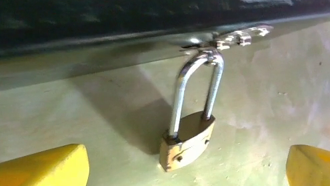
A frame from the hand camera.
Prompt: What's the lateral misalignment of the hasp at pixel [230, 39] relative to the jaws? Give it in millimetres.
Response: 14 millimetres to the right

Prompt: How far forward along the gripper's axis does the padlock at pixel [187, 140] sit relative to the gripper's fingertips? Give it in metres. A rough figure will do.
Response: 0.02 metres

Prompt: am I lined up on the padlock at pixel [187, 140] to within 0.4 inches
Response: no

